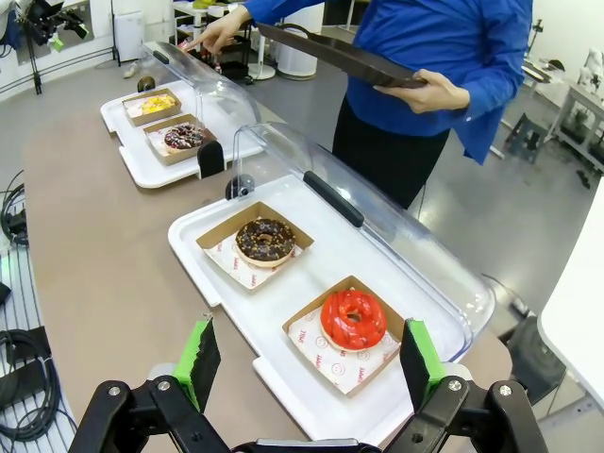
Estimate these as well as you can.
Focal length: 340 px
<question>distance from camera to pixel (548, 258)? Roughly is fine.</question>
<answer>Approximately 200 centimeters.</answer>
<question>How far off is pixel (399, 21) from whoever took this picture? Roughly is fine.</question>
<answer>Approximately 60 centimeters.</answer>
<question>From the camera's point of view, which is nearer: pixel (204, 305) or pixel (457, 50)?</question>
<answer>Pixel (204, 305).</answer>
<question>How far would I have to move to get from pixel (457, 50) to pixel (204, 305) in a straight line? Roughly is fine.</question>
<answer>Approximately 67 centimeters.</answer>
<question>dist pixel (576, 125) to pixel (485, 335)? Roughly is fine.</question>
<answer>Approximately 515 centimeters.</answer>
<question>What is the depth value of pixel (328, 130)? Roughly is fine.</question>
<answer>Approximately 265 centimeters.</answer>
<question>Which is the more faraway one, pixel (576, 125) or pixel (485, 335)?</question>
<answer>Pixel (576, 125).</answer>
